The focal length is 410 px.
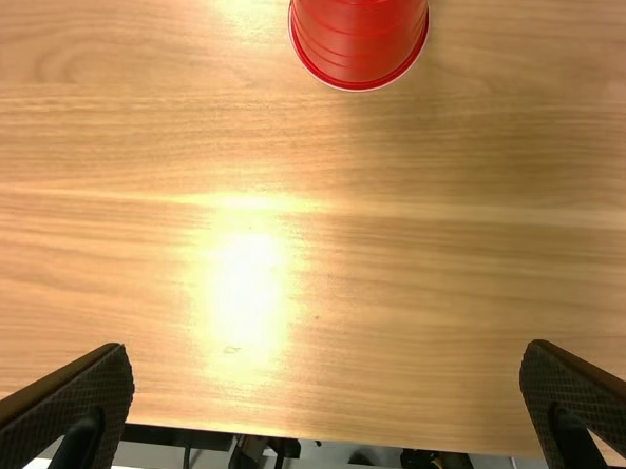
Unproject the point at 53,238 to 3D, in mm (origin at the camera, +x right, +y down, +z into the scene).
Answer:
(-199, 3, 319)

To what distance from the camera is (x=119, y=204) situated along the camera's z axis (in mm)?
311

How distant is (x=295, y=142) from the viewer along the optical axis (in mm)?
296

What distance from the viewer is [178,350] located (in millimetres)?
321

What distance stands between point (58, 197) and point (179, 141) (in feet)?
0.343

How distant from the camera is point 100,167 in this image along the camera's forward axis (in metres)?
0.309

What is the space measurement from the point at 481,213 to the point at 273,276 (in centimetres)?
15.7

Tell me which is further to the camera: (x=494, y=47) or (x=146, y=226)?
(x=146, y=226)

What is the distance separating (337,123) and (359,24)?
91 mm

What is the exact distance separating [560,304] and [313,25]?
0.832ft

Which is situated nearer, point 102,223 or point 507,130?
point 507,130

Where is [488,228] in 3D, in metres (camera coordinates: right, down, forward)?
(0.125, -0.005, 0.292)

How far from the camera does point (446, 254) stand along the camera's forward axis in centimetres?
29.6

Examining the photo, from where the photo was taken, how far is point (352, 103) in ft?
0.949

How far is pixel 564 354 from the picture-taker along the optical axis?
73 mm

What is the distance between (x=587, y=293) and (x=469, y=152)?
0.134 metres

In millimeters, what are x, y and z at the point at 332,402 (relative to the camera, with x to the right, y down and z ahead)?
(15, 128, 316)

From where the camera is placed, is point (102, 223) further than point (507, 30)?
Yes

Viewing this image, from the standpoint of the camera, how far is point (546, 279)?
0.960 feet

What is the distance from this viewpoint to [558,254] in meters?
0.290

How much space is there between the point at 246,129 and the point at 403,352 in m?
0.201
